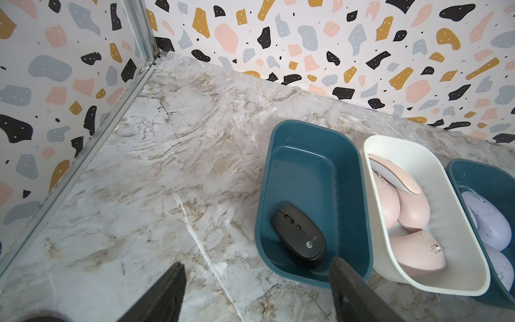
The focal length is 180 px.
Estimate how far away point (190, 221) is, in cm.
28.5
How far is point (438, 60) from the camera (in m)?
0.393
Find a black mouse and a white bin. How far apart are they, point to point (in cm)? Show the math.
Black mouse: at (297, 230), depth ≈ 27.8 cm
White bin: at (464, 278), depth ≈ 27.0 cm
Difference across the image ≈ 25.8 cm
Depth difference = 27.8 - 27.0 = 0.8 cm
Straight-line distance = sqrt(difference across the image^2 + depth difference^2) = sqrt(25.8^2 + 0.8^2) = 25.8 cm
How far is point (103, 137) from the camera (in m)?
0.329
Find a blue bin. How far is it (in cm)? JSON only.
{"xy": [313, 170], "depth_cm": 36.2}
